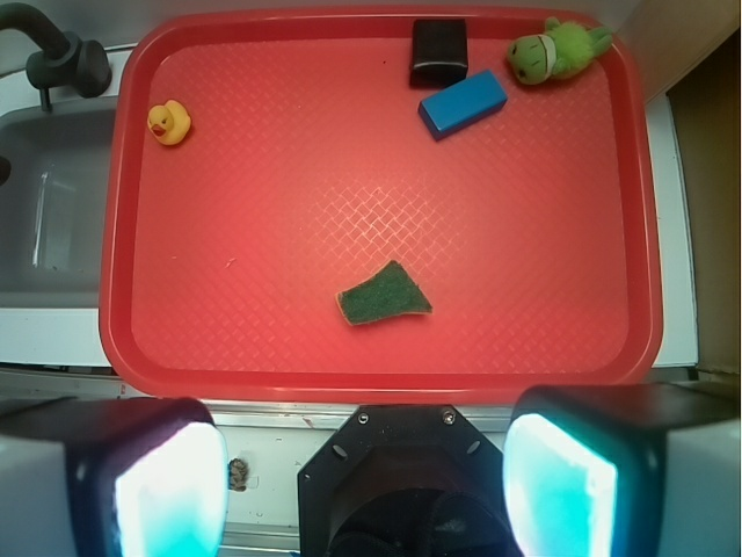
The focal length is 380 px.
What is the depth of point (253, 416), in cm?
28.8
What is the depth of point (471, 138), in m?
0.30
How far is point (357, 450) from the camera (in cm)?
27.0
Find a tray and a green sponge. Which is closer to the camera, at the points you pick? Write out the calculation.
Tray: at (290, 197), depth ≈ 30.5 cm
Green sponge: at (383, 294), depth ≈ 26.1 cm
Compare the depths: 26.1 < 30.5
Answer: green sponge
